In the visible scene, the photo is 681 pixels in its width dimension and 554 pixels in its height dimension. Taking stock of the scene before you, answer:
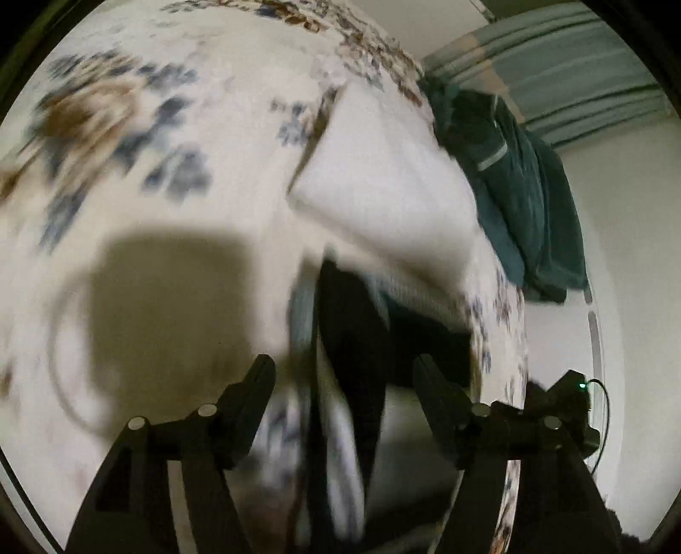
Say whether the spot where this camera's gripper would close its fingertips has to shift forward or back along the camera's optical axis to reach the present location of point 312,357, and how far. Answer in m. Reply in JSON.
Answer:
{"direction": "forward", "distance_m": 0.053}

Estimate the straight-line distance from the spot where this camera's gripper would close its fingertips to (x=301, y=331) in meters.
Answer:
0.059

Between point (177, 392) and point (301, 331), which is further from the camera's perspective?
point (301, 331)

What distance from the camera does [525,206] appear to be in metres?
0.554

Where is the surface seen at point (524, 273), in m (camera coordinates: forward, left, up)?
(0.693, -0.590, 0.048)

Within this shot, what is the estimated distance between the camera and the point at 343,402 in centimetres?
15.7

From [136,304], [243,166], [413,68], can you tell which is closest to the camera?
[136,304]

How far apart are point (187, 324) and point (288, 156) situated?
0.164m

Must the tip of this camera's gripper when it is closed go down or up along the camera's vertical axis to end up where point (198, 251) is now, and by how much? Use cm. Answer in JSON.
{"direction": "up", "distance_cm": 5.7}

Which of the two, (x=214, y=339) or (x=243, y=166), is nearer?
(x=214, y=339)

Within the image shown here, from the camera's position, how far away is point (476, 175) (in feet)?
1.663

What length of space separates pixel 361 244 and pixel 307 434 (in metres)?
0.173

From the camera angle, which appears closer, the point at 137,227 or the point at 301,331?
the point at 137,227

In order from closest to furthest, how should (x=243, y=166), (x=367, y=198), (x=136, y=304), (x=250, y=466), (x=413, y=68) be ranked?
1. (x=136, y=304)
2. (x=250, y=466)
3. (x=243, y=166)
4. (x=367, y=198)
5. (x=413, y=68)

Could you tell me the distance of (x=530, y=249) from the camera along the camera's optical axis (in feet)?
2.042

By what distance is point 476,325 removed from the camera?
424 mm

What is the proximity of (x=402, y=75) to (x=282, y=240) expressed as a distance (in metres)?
0.644

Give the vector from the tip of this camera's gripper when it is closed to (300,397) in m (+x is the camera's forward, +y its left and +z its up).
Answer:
(0.038, 0.028, -0.040)

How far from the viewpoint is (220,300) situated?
0.478 feet

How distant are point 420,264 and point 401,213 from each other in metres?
0.068

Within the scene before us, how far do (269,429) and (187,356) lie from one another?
0.235ft

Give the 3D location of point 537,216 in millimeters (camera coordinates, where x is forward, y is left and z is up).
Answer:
(591, -582, 214)

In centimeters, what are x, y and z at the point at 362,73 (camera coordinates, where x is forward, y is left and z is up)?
(35.9, -3.9, 39.5)

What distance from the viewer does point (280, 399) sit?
0.159 metres

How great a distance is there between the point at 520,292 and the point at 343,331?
2.954 ft

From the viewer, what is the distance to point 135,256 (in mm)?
111

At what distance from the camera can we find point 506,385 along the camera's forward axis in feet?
1.718
